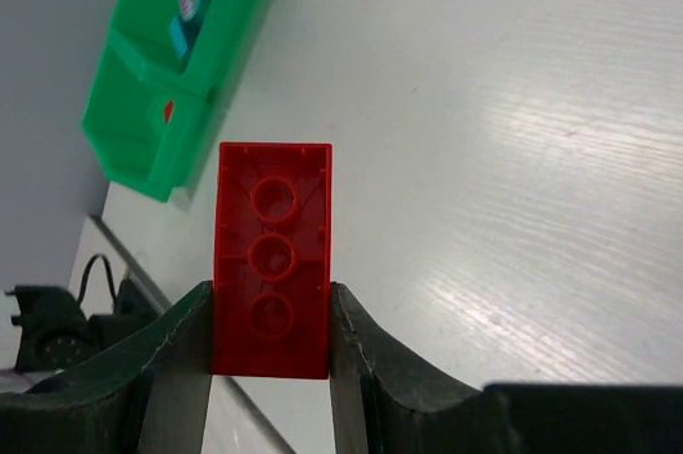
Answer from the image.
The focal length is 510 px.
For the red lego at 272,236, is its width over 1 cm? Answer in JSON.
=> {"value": true}
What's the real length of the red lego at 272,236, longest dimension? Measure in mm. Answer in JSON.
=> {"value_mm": 64}
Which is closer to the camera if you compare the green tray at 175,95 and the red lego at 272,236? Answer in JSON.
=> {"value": "red lego"}
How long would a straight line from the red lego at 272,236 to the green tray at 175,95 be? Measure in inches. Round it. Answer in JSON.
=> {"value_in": 16}
